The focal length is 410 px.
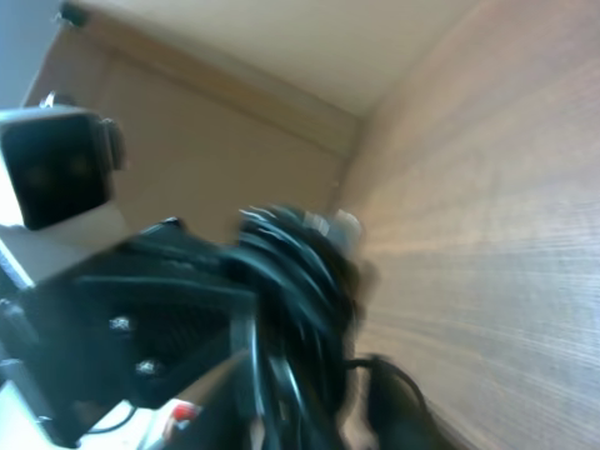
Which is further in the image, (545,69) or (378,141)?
(378,141)

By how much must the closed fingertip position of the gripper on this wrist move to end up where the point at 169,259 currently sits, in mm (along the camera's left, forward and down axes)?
(56, 70, -21)

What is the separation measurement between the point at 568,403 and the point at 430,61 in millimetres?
578

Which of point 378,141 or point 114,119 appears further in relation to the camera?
point 114,119

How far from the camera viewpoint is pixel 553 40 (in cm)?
34.3

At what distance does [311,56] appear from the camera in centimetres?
84.4

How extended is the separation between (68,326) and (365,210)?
0.56 m

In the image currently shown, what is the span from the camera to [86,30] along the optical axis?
95.2 centimetres

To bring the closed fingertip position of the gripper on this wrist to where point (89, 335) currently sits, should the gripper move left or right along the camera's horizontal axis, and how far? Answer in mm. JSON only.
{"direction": "left", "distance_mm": 83}

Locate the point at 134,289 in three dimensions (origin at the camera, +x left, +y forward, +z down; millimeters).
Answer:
(60, 148, 23)

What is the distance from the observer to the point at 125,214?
0.93 m

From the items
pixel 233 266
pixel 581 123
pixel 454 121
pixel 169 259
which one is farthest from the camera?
pixel 454 121

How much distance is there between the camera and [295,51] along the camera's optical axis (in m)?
0.85

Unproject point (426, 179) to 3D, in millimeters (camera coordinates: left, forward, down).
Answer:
(-154, 486, -55)

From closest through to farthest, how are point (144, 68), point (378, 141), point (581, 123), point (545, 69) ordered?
point (581, 123), point (545, 69), point (378, 141), point (144, 68)

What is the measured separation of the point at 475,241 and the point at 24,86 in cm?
103.2

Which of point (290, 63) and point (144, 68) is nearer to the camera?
point (290, 63)

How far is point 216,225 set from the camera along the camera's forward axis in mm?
939

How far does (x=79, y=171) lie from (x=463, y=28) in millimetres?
579

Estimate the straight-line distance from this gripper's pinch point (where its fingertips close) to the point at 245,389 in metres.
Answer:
0.03

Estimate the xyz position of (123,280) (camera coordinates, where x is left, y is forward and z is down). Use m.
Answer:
(0.063, 0.147, 0.020)

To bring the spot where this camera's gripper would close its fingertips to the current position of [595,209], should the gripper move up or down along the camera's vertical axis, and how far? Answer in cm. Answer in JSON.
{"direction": "up", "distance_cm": 4.4}

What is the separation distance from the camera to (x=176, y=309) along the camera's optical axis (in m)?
0.15

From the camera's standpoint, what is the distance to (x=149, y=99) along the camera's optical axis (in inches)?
37.46

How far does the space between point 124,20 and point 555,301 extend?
3.470 ft

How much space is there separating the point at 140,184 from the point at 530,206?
0.84 metres

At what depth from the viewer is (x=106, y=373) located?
0.16m
